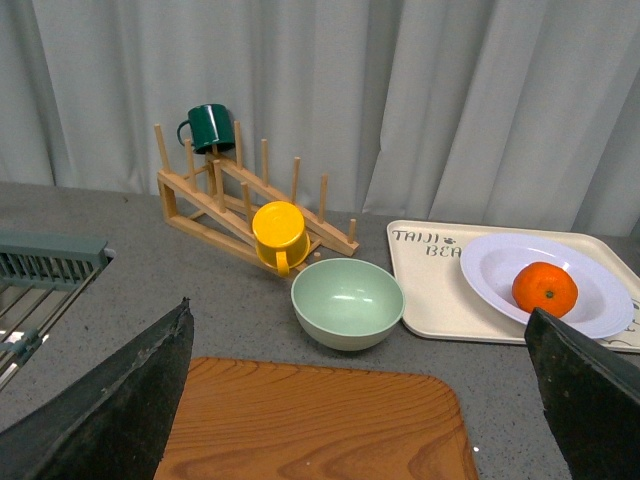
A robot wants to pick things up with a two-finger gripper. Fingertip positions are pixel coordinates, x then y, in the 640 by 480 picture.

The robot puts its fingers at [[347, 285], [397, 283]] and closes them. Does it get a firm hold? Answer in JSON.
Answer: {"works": false, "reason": "slips"}

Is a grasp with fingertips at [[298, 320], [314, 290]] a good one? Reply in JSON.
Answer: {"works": false, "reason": "too_narrow"}

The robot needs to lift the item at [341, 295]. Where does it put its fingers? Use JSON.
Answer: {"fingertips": [[346, 313], [411, 330]]}

